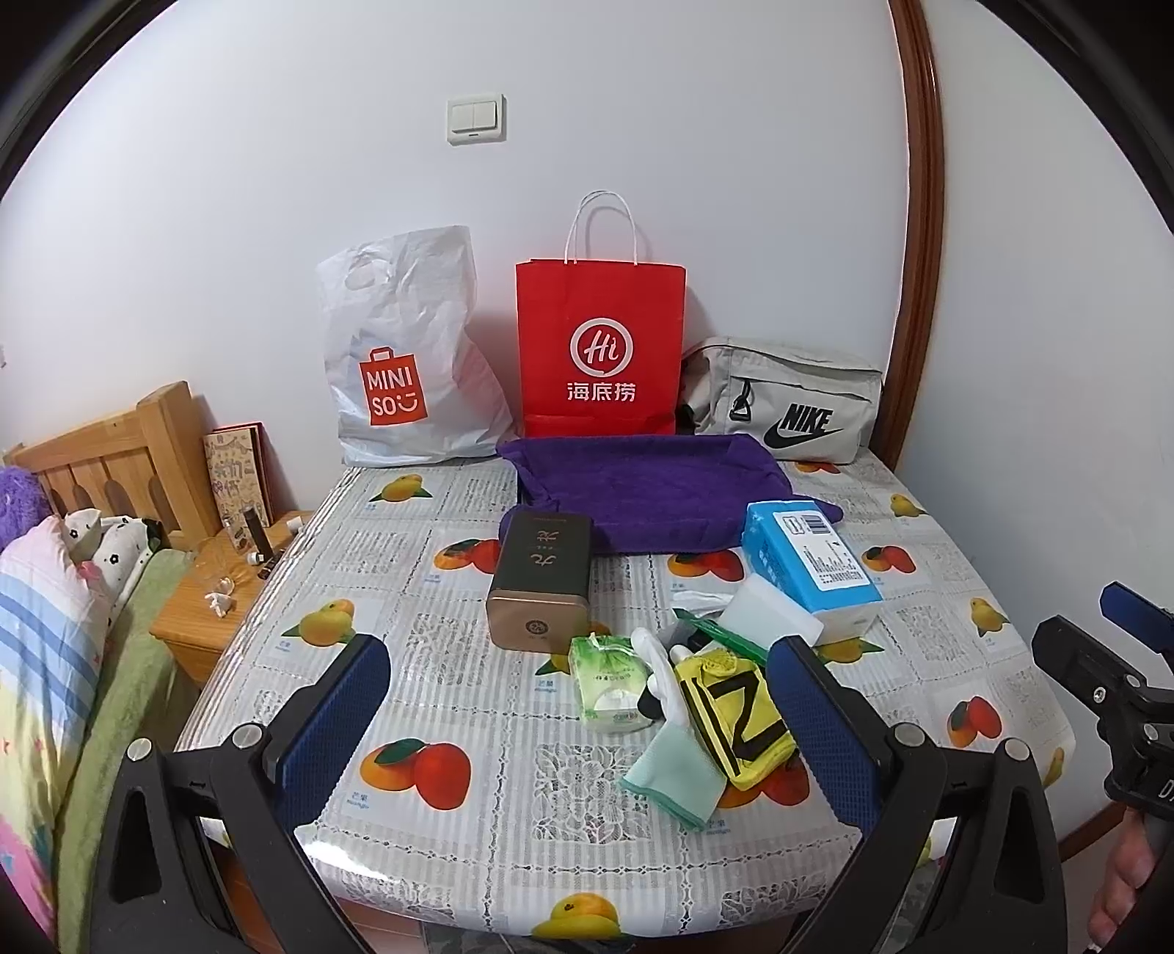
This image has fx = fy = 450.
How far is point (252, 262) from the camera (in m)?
0.559
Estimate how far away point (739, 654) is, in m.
0.315
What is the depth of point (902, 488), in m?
0.615
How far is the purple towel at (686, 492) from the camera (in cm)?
56.3
